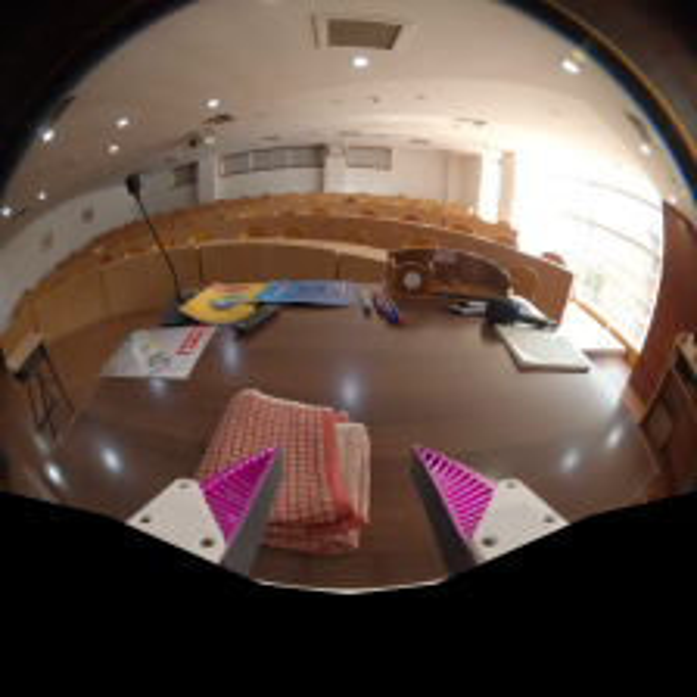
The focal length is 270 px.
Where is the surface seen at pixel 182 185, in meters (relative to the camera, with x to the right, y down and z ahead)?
(-4.672, -4.547, 5.466)

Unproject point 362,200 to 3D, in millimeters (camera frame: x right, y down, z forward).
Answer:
(275, -2966, 4941)

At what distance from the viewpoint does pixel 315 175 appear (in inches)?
237.41

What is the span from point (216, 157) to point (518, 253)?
7262mm

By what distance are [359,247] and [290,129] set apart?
3.865 meters

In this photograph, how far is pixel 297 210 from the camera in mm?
4210

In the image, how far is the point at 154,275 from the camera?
2631mm

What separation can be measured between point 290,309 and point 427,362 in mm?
381

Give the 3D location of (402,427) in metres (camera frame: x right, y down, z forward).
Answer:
(0.077, 0.115, 0.373)

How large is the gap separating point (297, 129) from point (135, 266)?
383.7 centimetres

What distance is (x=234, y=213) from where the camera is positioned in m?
4.237

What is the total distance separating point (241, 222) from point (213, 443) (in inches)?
155.09

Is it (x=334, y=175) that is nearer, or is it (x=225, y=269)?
(x=225, y=269)

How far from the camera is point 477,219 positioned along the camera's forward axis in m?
3.486

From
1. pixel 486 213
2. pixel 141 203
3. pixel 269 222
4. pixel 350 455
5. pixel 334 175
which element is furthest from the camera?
pixel 334 175

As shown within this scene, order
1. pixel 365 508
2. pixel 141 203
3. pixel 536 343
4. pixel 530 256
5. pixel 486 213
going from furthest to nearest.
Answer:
pixel 486 213 > pixel 530 256 > pixel 536 343 > pixel 141 203 > pixel 365 508

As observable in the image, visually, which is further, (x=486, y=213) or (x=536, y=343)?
(x=486, y=213)

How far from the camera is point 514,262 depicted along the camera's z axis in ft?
7.543

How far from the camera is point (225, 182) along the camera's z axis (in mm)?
5833

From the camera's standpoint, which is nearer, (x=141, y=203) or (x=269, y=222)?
(x=141, y=203)

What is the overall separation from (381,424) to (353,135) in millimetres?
6308

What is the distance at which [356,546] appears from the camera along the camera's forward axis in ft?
0.701

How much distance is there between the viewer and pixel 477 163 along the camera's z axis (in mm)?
4990
